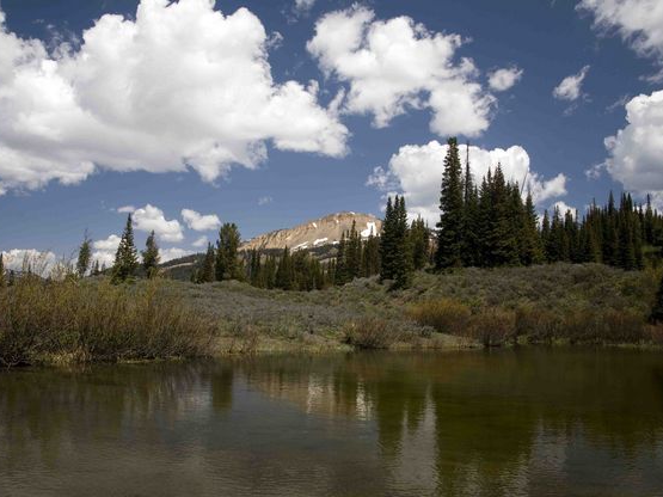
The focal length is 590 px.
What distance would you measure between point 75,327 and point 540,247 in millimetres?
70009

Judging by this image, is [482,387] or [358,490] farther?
[482,387]

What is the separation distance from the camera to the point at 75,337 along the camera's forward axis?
18621 millimetres

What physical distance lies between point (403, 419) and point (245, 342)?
15180 mm

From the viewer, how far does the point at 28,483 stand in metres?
6.88

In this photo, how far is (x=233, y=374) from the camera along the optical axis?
18281 mm

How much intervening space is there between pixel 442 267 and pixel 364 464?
57.3 m

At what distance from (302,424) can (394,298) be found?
4607cm

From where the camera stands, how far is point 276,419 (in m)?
11.4

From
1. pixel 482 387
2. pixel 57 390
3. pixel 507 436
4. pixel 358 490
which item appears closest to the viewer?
pixel 358 490

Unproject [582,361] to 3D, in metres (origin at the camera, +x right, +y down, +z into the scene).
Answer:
(11.23, 5.06, 26.80)

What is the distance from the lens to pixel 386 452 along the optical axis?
8989 mm

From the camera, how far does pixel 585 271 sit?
185ft

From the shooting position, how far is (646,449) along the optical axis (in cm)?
963

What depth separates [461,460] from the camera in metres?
8.59

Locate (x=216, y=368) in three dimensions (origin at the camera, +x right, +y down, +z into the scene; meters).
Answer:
(-3.84, 4.02, 19.78)

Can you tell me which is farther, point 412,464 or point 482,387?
point 482,387

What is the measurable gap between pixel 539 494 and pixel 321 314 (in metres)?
28.5

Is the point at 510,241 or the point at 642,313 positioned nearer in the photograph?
the point at 642,313

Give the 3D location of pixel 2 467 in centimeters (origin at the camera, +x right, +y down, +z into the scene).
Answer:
(-416, 278, 742)

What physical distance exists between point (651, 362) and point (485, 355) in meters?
7.21

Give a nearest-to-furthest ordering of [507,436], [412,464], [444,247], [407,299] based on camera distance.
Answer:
[412,464] < [507,436] < [407,299] < [444,247]

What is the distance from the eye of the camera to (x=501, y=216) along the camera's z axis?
64.1 m
